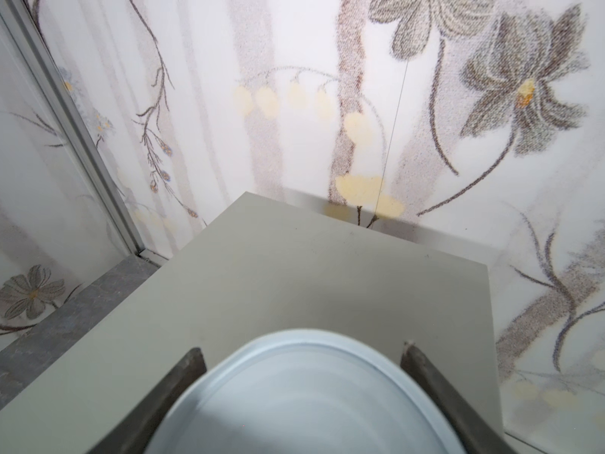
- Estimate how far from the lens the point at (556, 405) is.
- About 36.1 centimetres
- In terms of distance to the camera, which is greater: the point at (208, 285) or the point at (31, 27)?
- The point at (31, 27)
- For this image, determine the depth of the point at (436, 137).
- About 25.3 centimetres
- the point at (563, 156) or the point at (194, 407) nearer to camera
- The point at (194, 407)
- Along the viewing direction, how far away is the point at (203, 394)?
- About 6.9 centimetres
